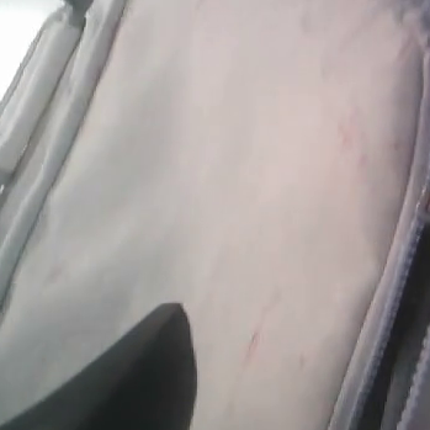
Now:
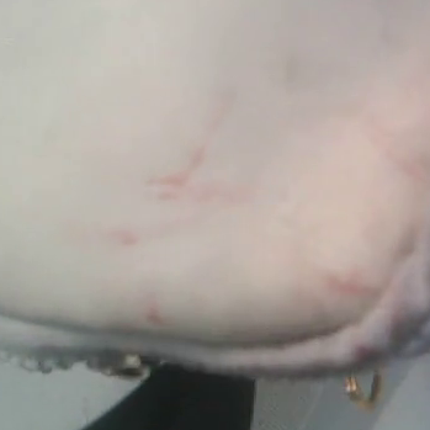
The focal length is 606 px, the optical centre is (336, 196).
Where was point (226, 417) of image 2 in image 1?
on the gripper
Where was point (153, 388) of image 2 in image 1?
on the gripper
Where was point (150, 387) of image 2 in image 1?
on the gripper
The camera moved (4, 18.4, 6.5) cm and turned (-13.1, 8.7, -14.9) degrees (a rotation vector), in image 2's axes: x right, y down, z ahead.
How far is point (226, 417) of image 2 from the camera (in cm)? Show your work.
In image 1: it moves with the camera, so can't triangulate
Estimated depth ~ 10.0 cm
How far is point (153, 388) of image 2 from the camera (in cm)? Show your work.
In image 1: it moves with the camera, so can't triangulate
Estimated depth ~ 8.7 cm
